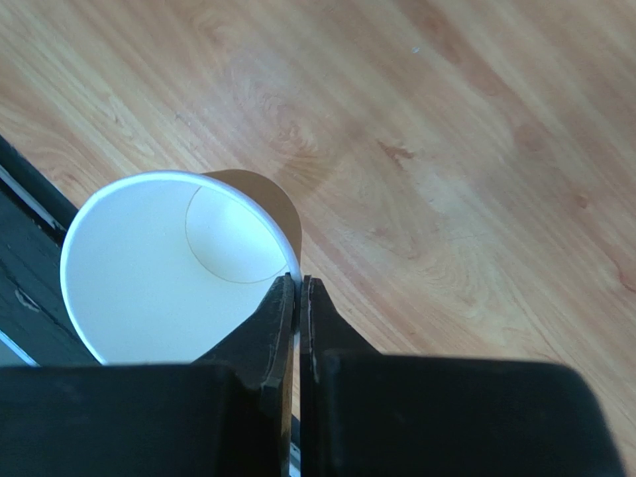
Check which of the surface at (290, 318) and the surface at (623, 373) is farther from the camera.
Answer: the surface at (623, 373)
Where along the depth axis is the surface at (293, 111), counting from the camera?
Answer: about 27.2 centimetres
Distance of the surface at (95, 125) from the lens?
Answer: about 30.0 centimetres
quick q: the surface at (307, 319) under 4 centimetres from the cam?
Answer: no
